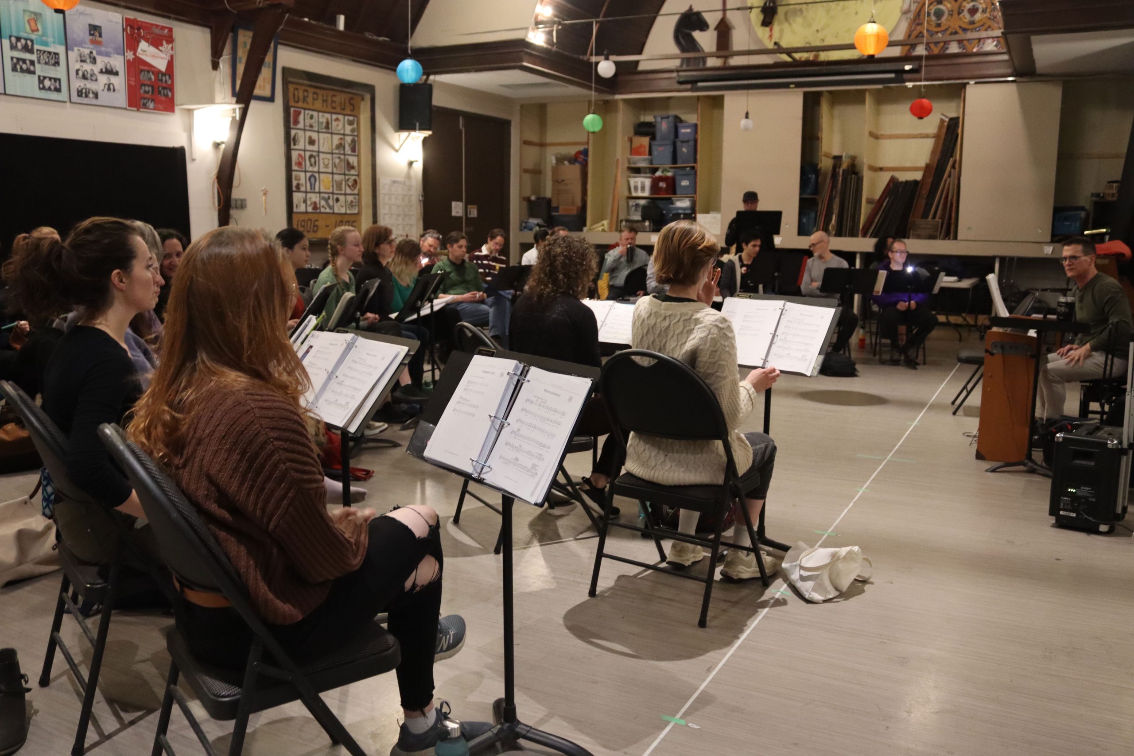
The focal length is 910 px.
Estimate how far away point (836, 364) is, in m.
8.023
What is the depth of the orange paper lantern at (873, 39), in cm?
725.0
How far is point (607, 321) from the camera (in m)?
4.984
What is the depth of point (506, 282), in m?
7.336
